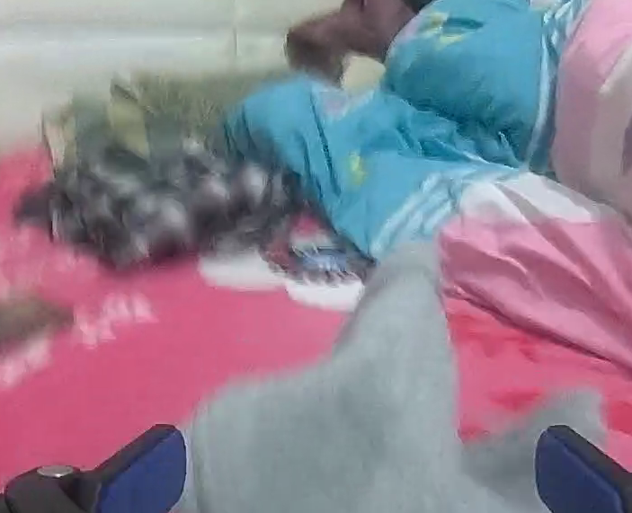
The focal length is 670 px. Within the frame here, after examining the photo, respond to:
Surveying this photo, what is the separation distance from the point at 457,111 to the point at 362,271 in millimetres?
358

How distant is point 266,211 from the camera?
75.3 cm

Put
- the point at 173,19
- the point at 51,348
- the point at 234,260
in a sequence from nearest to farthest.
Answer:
1. the point at 51,348
2. the point at 234,260
3. the point at 173,19

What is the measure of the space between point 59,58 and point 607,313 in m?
0.950

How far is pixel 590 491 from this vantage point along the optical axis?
0.332 feet

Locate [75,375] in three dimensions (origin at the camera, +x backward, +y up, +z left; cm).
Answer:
(-46.4, -8.5, 17.6)

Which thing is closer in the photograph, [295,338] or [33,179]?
[295,338]

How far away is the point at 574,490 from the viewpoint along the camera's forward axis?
0.107m

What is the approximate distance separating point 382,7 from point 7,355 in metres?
1.090

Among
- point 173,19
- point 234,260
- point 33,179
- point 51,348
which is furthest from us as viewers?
point 173,19

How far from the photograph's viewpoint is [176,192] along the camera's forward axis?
0.733 metres

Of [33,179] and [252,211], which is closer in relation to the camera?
[252,211]

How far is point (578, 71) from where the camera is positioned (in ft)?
2.061

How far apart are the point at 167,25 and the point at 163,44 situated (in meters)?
0.037

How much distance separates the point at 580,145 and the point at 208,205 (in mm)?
394

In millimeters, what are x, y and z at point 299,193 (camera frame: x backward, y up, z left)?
(-787, 74, 19)

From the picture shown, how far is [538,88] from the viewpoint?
2.853 feet

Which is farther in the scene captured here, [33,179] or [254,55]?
[254,55]

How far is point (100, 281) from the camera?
0.639m

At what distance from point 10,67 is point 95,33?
16.7cm

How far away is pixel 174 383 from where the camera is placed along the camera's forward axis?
1.533ft

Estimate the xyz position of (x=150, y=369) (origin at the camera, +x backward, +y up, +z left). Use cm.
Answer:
(-48.4, -8.3, 12.3)

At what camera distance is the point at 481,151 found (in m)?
0.914
